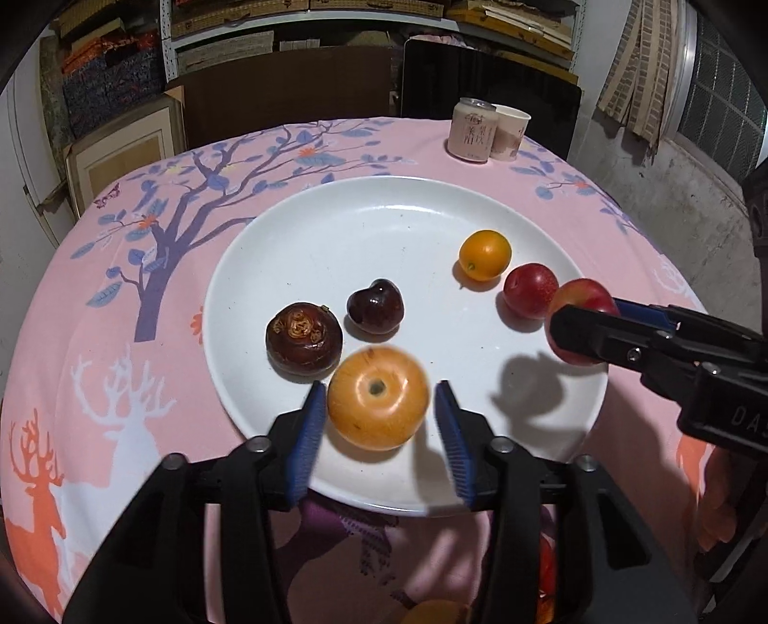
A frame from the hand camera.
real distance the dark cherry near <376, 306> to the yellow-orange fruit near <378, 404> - 6.6 cm
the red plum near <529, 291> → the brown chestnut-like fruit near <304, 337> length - 13.6 cm
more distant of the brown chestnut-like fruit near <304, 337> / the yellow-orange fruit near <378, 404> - the brown chestnut-like fruit
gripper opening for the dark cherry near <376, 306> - 3.2 cm
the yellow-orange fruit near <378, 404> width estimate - 4.2 cm
